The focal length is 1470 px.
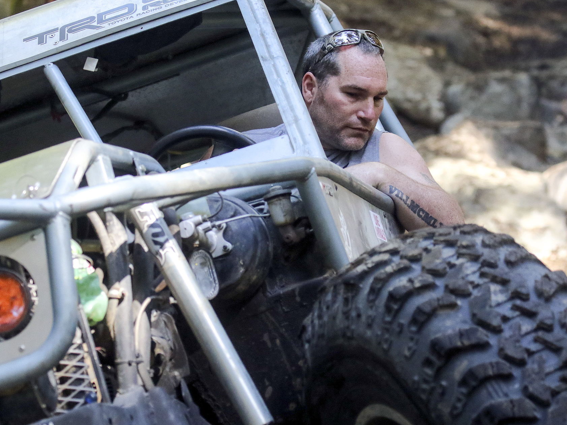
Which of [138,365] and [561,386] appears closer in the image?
[561,386]

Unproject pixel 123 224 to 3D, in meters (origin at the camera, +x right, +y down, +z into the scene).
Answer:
(-0.29, 0.02, 2.69)

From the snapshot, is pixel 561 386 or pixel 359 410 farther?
pixel 359 410

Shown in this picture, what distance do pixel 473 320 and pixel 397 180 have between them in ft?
6.65

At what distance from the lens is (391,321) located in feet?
7.60

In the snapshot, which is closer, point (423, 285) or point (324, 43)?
point (423, 285)

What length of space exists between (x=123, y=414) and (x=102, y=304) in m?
0.34

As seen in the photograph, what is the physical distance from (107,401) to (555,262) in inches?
369

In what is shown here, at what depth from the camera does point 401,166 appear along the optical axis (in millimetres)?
4981

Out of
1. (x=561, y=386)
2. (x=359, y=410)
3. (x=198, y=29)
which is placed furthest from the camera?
(x=198, y=29)

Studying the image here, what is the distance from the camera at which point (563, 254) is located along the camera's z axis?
38.0 feet

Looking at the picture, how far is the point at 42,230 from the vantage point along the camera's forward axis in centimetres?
212

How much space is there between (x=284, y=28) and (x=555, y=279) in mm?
3434

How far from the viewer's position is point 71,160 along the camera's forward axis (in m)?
2.38

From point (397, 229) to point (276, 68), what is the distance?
591 millimetres

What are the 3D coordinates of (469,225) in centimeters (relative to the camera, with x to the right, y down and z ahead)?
(35, 2, 277)

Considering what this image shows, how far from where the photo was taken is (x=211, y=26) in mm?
4863

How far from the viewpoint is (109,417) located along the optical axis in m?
2.16

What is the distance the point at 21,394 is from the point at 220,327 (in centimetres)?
36

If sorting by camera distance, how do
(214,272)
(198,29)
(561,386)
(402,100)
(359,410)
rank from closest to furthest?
(561,386), (359,410), (214,272), (198,29), (402,100)

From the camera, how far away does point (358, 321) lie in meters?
2.41

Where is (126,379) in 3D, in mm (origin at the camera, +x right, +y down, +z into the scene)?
(-266, 283, 2485)

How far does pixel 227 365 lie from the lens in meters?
2.34
